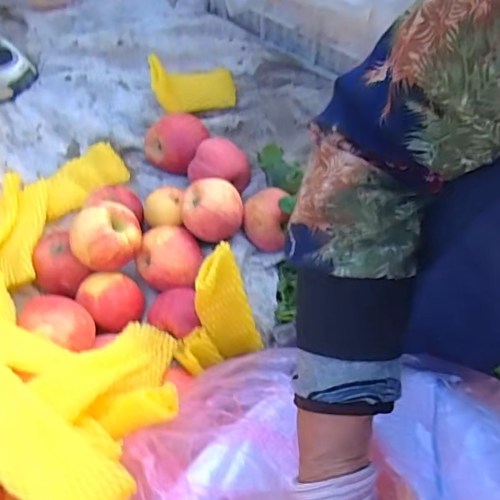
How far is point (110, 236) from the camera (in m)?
0.588
